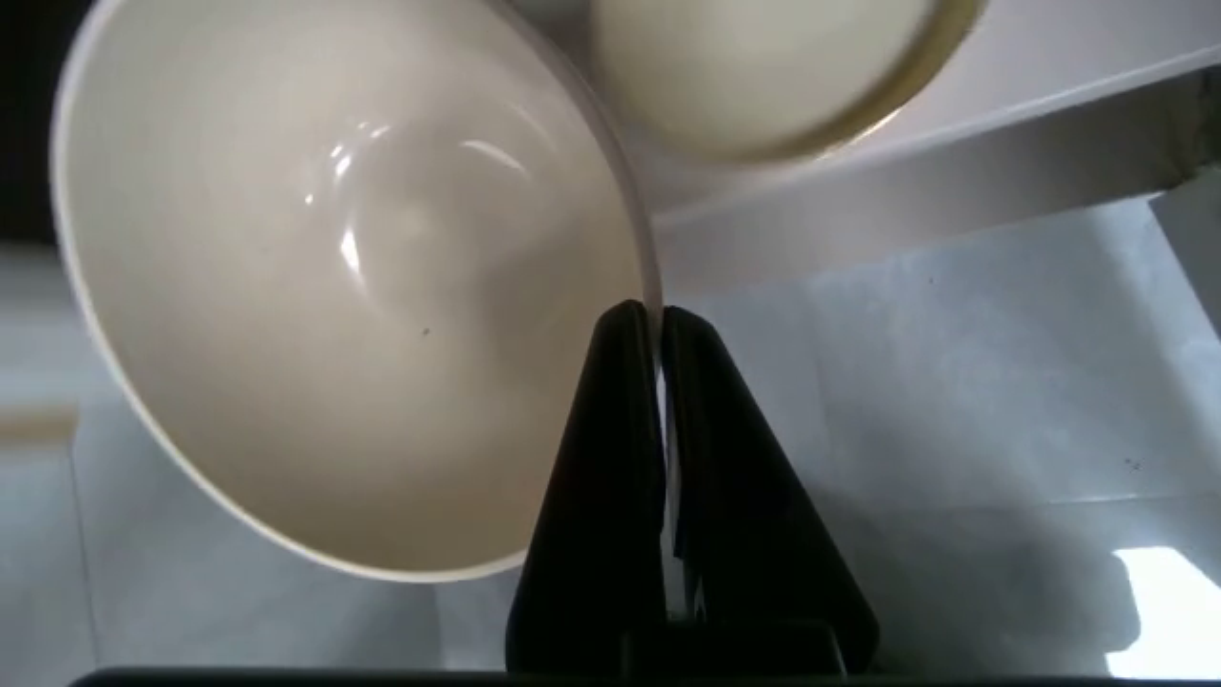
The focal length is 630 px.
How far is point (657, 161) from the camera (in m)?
0.297
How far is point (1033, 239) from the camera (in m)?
0.572
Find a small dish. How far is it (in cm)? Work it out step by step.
Position in the image: (764, 67)
Opposite edges: (605, 82), (930, 82)
Size in pixels = 930 − 605 = 325 px
Real size ≈ 14.4 cm
Distance from the camera = focal length × real size ÷ size in pixels = 630 × 14.4 ÷ 325 = 27.9 cm
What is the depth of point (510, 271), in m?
0.188
